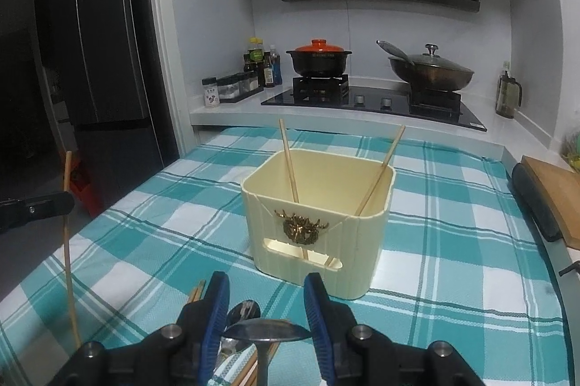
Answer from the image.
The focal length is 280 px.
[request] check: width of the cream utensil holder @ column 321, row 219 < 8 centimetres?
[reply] no
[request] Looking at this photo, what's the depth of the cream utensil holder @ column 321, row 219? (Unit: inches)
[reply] Roughly 10.1 inches.
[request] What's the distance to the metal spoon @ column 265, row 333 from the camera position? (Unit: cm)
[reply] It's 9.4 centimetres away.
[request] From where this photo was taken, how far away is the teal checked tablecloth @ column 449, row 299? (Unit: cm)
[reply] 27.1 centimetres.
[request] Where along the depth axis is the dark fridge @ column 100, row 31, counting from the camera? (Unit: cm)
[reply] Maybe 83.5 centimetres.
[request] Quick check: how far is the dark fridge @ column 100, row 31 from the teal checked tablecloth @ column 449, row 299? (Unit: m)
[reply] ~1.383 metres
